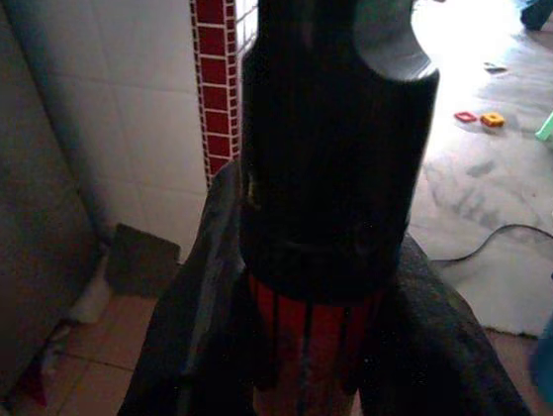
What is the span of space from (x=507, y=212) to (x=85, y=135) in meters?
1.182

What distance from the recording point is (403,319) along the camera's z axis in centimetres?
6.2

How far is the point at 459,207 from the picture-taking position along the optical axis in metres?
1.254

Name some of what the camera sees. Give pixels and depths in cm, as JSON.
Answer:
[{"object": "red handle", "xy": [309, 356], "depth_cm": 6.4}]

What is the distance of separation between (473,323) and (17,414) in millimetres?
953

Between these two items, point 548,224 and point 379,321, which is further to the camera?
point 548,224

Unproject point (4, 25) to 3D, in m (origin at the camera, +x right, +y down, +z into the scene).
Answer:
(-0.435, -0.292, 0.635)

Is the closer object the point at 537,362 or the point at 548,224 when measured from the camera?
the point at 537,362

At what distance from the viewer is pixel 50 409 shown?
0.782 meters

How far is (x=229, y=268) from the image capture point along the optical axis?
0.065 m

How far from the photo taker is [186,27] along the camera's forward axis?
653mm

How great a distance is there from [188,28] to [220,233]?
667 millimetres

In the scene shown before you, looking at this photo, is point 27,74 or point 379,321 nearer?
point 379,321

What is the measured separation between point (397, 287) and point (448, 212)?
1276mm

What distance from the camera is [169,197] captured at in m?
0.898

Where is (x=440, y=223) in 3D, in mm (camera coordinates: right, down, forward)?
(482, 44, 1199)

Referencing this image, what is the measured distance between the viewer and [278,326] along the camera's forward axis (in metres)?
0.062

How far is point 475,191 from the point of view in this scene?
1.315m
